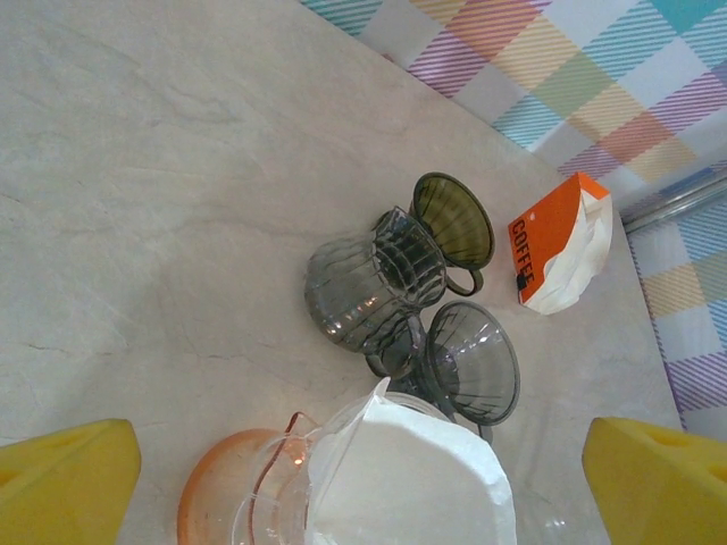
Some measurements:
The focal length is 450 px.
> Which of the point at 632,312 or the point at 220,128 is the shorter distance from the camera?
The point at 220,128
> How far away from the viewer does the point at 76,258 sit?
About 30.5 centimetres
> Check: the point at 230,24 nearer than 31 centimetres to camera?
Nope
> quick check: the point at 682,103 or the point at 149,236 closer to cam?
The point at 149,236
> Say the depth of the point at 508,430.
About 48.1 centimetres
> Measure the point at 220,128 to the point at 149,236, straight line.
About 13.7 centimetres
